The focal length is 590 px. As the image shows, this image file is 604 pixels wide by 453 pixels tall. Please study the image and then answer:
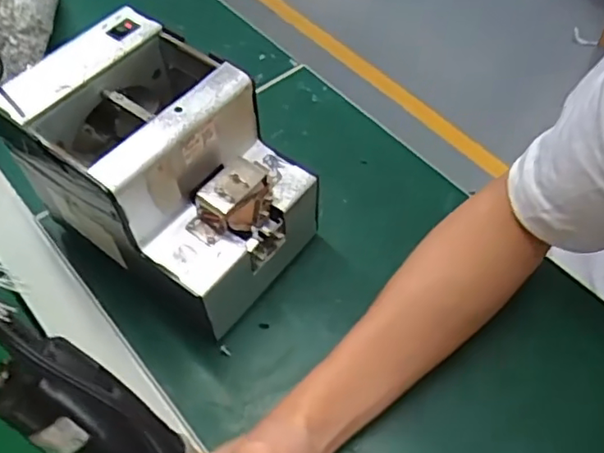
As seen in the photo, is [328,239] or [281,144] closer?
[328,239]

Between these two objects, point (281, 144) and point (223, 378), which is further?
point (281, 144)

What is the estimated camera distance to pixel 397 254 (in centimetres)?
48.2

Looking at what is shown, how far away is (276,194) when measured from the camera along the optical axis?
0.422 m

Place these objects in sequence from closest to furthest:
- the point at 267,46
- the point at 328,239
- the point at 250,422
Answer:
the point at 250,422, the point at 328,239, the point at 267,46

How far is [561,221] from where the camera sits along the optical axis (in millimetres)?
378

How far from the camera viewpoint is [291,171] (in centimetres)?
42.9

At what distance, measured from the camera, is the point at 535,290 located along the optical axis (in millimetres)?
437

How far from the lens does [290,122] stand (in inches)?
22.07

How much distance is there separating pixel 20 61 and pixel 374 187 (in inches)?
14.20

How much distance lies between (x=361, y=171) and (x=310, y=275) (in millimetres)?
119

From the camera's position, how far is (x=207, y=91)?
1.251 feet

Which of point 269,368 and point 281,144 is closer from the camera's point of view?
point 269,368

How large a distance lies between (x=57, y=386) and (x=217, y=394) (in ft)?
0.632

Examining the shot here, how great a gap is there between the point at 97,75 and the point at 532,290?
0.345 meters

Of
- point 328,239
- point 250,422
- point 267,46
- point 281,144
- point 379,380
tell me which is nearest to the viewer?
point 379,380

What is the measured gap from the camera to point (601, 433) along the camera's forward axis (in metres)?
0.396

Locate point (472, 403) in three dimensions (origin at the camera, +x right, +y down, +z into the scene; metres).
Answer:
(0.118, 0.122, 0.404)

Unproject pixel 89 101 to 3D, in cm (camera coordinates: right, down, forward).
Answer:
(-14.5, -8.6, 40.9)

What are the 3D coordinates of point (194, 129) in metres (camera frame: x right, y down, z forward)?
(-0.067, -0.061, 0.370)

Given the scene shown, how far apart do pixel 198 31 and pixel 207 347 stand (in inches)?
15.13

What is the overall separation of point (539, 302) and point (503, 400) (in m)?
0.080

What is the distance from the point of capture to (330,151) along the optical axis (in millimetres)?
539
